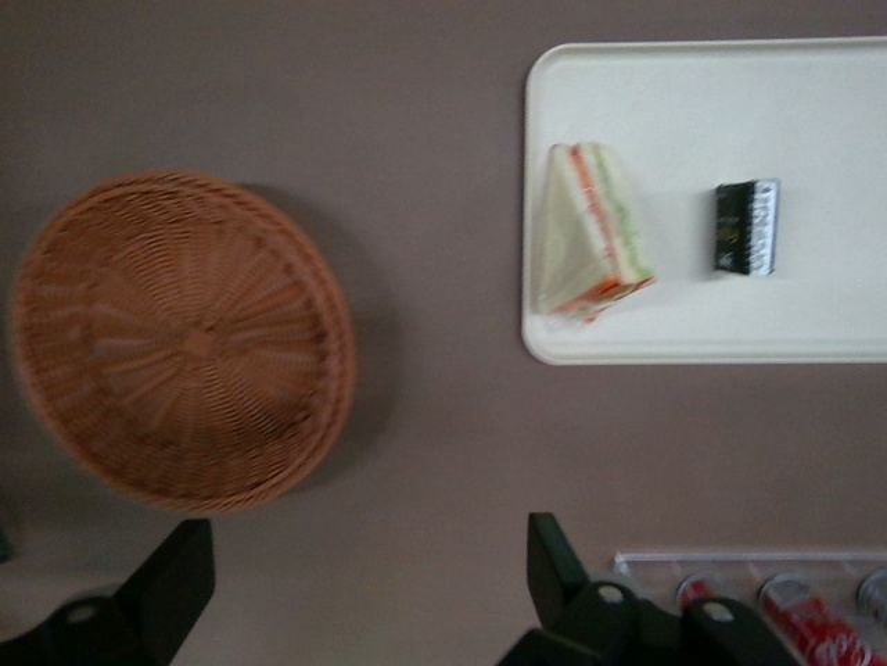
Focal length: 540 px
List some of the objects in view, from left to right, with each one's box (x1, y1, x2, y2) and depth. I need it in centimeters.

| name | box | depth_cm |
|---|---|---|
| brown wicker basket | [12, 172, 356, 513] | 48.8 |
| white tray | [522, 37, 887, 365] | 44.6 |
| wrapped sandwich | [538, 143, 653, 321] | 43.6 |
| small black box | [715, 179, 780, 276] | 41.4 |
| red soda can | [759, 574, 887, 666] | 46.8 |

